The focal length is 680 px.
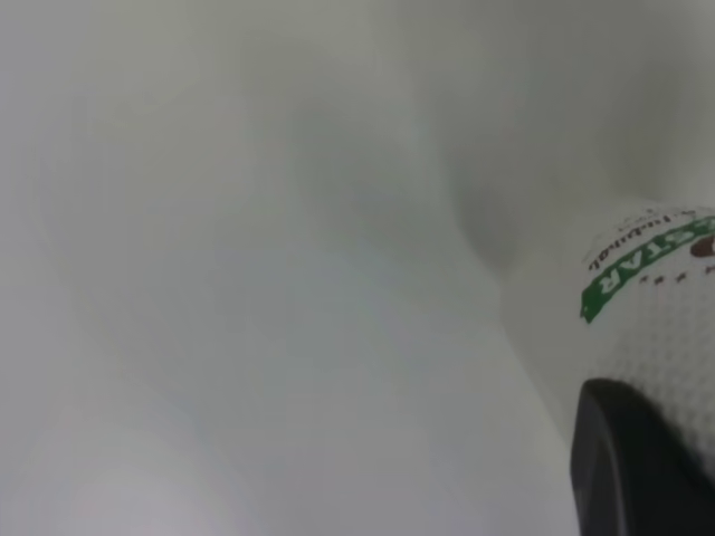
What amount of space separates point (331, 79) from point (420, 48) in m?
0.032

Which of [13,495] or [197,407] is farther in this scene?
[13,495]

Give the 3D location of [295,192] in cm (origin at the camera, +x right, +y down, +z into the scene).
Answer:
(-2.5, -3.1, 24.9)

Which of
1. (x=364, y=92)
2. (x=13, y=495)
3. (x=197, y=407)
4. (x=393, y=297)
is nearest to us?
(x=364, y=92)

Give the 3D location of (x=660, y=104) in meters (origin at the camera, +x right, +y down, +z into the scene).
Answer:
(0.089, -0.052, 0.209)

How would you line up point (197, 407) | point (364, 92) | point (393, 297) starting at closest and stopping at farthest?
point (364, 92)
point (393, 297)
point (197, 407)

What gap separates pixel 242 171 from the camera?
0.249 metres

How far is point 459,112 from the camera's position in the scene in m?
0.224

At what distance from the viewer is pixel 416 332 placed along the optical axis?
26.1cm

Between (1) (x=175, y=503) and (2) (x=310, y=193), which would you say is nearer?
(2) (x=310, y=193)

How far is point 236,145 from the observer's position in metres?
0.244

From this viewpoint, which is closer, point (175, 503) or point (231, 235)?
point (231, 235)

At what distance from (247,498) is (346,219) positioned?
0.142m

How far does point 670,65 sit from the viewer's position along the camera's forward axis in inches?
8.01

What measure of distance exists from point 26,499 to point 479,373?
233 millimetres

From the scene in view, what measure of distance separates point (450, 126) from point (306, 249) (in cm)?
7.1

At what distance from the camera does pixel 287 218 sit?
254 mm

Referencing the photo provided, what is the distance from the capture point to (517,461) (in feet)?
0.894

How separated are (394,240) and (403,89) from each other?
0.054 meters

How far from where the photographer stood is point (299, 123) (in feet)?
0.779

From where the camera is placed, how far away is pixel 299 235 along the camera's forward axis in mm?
256

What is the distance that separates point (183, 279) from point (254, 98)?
79 millimetres

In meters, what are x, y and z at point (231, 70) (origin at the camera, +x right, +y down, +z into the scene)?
(-0.045, -0.069, 0.231)
